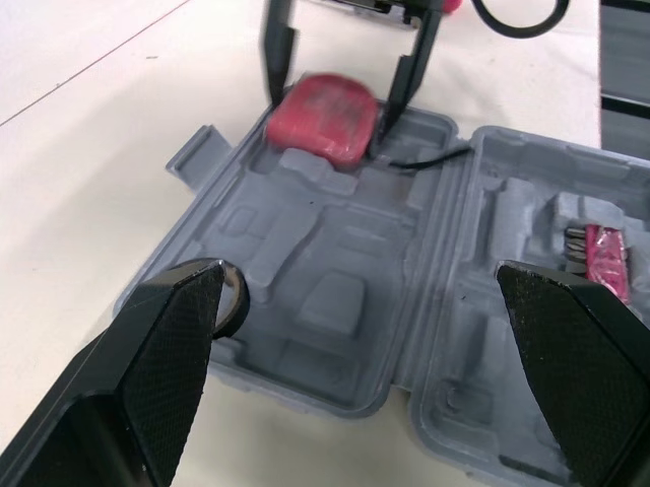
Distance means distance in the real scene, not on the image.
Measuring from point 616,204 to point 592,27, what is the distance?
26.4cm

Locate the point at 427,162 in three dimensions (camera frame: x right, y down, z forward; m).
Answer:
(0.058, -0.047, 0.229)

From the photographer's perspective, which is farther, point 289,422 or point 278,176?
point 278,176

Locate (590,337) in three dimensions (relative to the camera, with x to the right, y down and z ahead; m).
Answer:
(0.045, 0.016, 0.067)

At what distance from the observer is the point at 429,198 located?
0.218 metres

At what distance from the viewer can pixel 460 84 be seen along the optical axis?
0.315 metres

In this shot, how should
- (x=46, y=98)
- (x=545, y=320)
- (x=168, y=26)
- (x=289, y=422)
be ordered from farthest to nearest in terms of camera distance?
(x=168, y=26), (x=46, y=98), (x=289, y=422), (x=545, y=320)

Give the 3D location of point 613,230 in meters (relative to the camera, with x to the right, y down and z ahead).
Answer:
(0.148, -0.007, 0.203)

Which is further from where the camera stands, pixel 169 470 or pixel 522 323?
pixel 522 323

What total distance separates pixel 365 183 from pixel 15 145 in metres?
0.234

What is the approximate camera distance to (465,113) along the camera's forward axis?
29.0cm

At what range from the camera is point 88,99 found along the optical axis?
0.986 feet

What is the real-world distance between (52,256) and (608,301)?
23.6cm

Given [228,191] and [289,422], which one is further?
[228,191]

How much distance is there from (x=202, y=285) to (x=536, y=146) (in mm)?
228

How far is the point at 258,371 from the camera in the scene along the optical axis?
0.165m

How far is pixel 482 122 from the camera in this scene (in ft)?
0.927

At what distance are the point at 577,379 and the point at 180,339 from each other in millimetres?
73

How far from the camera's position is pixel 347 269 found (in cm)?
19.8

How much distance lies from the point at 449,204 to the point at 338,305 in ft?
0.268

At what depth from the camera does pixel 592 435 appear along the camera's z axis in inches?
2.64

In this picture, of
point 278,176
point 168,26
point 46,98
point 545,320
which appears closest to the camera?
point 545,320

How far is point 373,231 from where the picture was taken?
21.3cm
